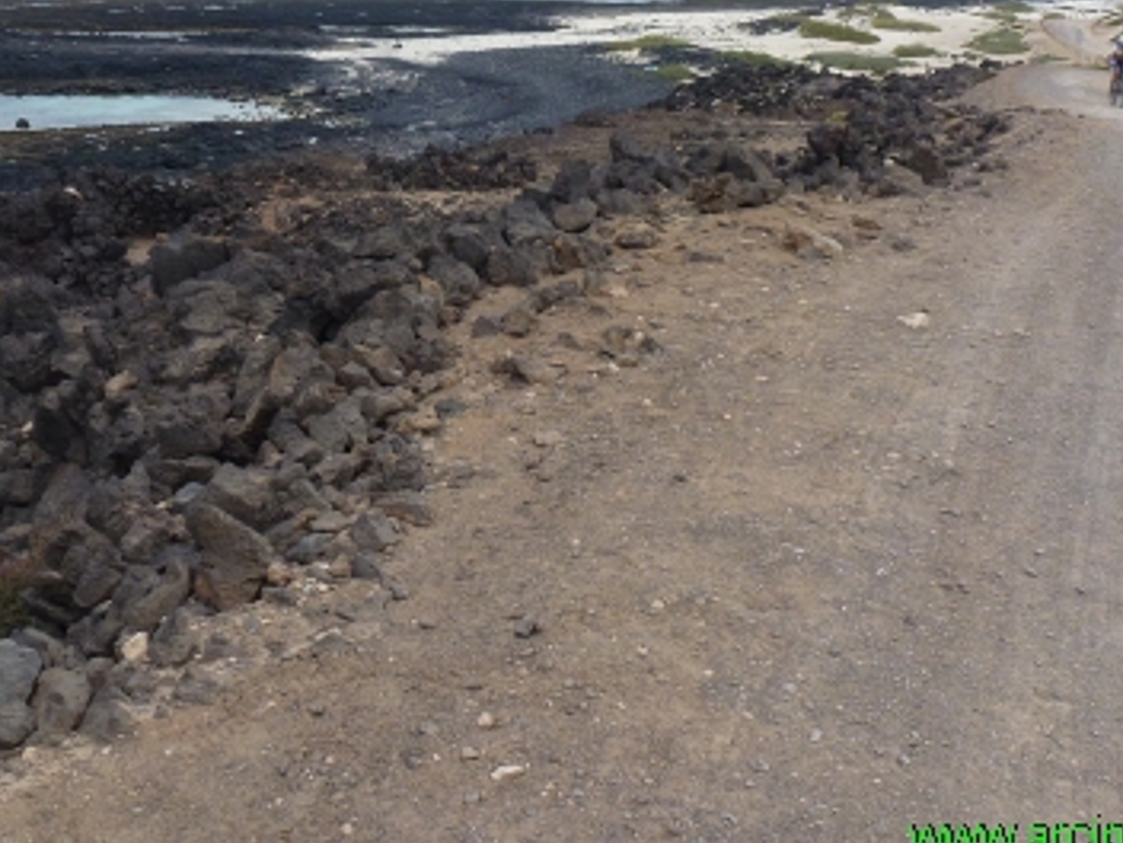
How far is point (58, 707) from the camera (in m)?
5.914
